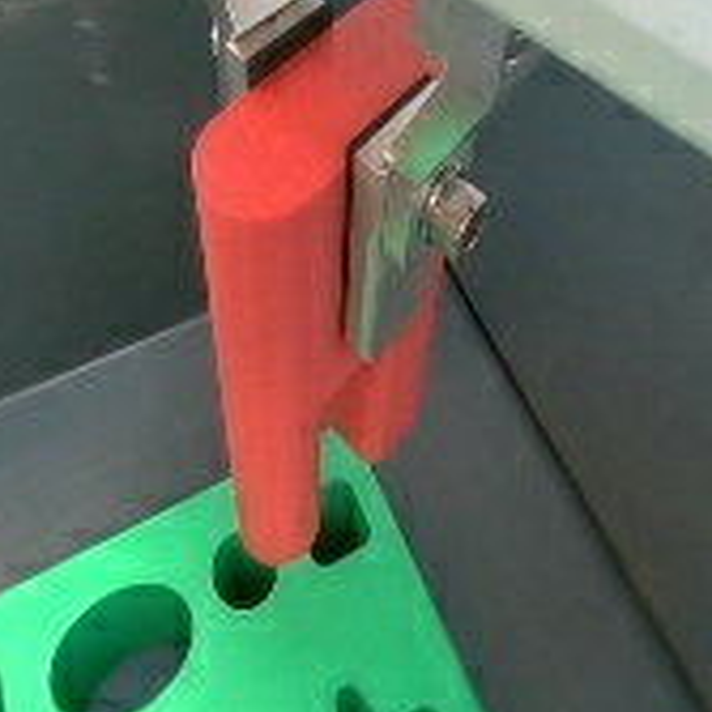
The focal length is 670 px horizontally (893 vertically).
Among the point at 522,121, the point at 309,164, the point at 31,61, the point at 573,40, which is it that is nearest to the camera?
the point at 573,40

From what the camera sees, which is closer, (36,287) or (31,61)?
(31,61)

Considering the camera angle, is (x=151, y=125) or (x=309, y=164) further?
(x=151, y=125)

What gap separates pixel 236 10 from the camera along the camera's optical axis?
12.5 cm

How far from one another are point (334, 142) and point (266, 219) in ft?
0.058

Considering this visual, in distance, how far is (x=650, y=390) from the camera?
12.88 inches

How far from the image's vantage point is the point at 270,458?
0.155 meters

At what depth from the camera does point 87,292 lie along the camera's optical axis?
34.8 centimetres

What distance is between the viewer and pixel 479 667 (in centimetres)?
30.2

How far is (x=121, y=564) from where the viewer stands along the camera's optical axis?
0.853ft

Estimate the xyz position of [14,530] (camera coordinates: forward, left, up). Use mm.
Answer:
(315, 170, -65)

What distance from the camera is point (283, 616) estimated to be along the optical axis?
10.07 inches

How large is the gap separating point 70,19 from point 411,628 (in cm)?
24.5

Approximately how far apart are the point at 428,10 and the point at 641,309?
0.259 meters

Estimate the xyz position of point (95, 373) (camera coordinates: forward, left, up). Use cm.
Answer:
(36.4, 14.7, -0.7)

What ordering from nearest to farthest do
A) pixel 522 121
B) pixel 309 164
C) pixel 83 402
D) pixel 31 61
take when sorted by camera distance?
1. pixel 309 164
2. pixel 31 61
3. pixel 83 402
4. pixel 522 121

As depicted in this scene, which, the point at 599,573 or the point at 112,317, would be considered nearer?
the point at 599,573

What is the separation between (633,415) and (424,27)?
25.8 cm

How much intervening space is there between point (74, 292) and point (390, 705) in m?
0.228

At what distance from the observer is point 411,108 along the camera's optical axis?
121mm

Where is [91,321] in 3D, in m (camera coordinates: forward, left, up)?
(0.357, 0.146, 0.014)

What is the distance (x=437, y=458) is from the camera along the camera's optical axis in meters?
0.353

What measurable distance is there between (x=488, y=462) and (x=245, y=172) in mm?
263
